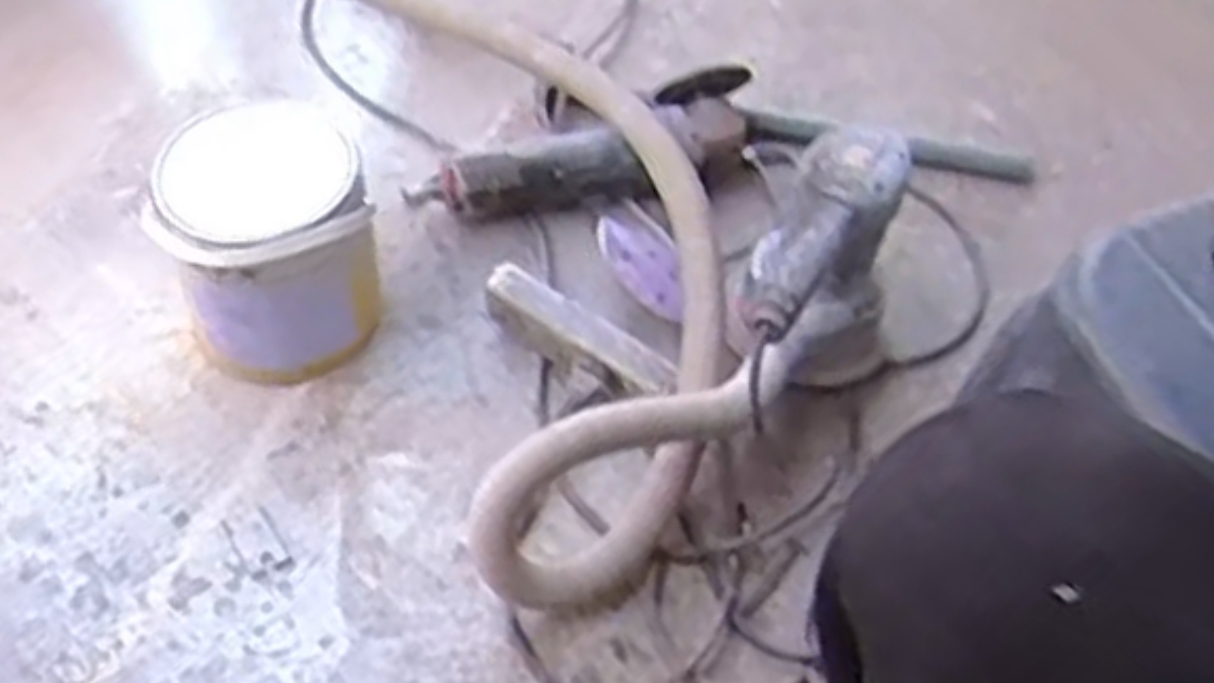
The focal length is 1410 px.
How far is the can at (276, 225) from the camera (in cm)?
112.3
